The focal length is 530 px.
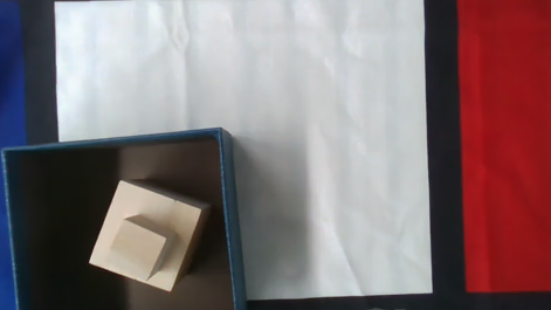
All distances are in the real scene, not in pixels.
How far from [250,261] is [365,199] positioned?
104mm

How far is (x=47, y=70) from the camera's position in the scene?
16.80 inches

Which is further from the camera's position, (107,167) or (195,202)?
(107,167)

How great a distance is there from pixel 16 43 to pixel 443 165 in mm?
349

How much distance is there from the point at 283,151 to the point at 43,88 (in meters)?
0.19

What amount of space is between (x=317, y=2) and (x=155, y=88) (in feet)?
0.48

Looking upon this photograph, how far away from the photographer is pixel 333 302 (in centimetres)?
41.7

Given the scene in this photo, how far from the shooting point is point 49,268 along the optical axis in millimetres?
400

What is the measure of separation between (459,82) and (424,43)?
0.137 ft

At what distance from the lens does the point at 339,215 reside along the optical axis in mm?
419

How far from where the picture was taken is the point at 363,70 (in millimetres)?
421

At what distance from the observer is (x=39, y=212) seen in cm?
39.5

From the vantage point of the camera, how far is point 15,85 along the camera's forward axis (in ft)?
1.39

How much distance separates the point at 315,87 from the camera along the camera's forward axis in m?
0.42

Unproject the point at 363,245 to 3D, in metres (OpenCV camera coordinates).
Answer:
(0.070, 0.072, 0.417)

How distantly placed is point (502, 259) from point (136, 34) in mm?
341

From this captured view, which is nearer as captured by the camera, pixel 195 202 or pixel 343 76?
pixel 195 202

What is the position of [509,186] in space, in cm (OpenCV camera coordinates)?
(18.7, 2.5, 41.5)

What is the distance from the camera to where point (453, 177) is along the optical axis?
41.7cm

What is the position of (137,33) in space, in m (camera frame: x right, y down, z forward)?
(-0.109, -0.096, 0.427)

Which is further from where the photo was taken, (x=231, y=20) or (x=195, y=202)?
(x=231, y=20)
